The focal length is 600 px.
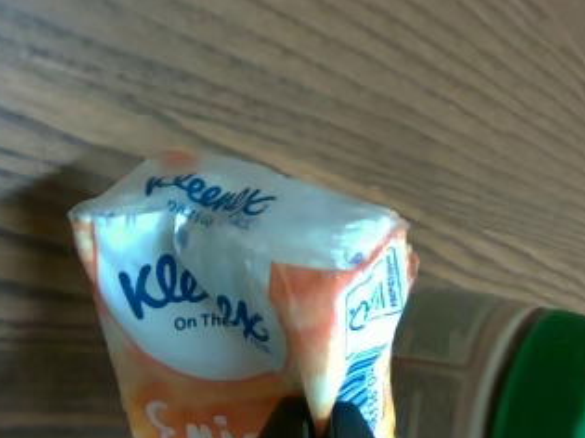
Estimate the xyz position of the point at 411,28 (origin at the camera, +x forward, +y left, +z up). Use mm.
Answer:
(215, -43, 69)

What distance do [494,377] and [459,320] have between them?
0.02 metres

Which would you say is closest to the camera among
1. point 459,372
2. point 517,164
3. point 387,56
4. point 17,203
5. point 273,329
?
point 273,329

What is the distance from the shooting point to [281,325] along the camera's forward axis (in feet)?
0.30

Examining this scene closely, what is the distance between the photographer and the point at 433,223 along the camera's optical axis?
0.24 meters

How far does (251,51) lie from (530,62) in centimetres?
18.9

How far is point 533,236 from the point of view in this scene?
321 mm

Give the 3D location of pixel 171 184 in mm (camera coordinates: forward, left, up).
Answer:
(114, 22, 6)

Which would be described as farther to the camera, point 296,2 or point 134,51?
point 296,2

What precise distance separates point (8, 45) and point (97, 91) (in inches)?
0.78

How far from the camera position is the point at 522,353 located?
150 millimetres

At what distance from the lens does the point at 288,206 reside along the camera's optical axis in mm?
102

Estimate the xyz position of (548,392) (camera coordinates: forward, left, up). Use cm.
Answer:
(14.2, -6.2, -4.2)

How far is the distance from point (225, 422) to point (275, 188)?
0.137 ft

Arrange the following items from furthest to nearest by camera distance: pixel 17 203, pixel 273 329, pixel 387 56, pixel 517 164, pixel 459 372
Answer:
pixel 517 164, pixel 387 56, pixel 459 372, pixel 17 203, pixel 273 329

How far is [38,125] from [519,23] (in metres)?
0.23

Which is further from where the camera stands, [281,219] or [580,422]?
[580,422]

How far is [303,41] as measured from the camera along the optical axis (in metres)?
0.17

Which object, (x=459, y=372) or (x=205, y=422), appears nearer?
(x=205, y=422)

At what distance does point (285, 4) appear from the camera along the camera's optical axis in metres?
0.17

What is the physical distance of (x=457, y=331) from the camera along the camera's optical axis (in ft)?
0.53

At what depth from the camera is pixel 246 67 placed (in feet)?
0.53

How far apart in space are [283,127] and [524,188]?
0.593 ft
